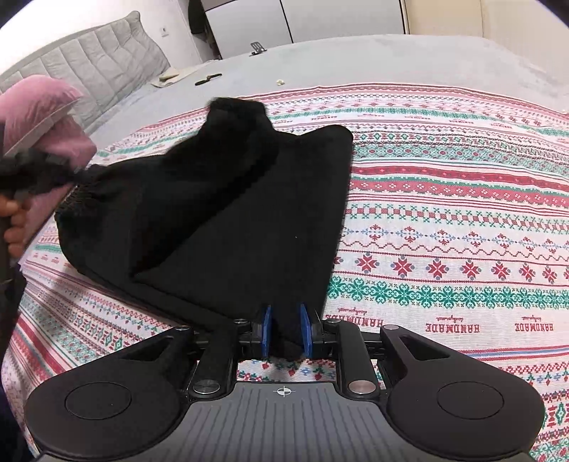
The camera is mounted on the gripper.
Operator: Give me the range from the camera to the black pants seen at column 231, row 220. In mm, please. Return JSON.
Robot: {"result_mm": 201}
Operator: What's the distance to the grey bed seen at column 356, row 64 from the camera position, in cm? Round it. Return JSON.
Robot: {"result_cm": 51}
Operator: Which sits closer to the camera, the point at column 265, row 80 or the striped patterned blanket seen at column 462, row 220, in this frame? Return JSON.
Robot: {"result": "striped patterned blanket seen at column 462, row 220"}
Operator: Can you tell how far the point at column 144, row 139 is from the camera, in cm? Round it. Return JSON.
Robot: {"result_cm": 51}
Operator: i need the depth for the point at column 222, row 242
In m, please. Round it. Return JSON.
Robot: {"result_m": 0.19}
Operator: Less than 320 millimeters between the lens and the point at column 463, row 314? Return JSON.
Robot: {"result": true}
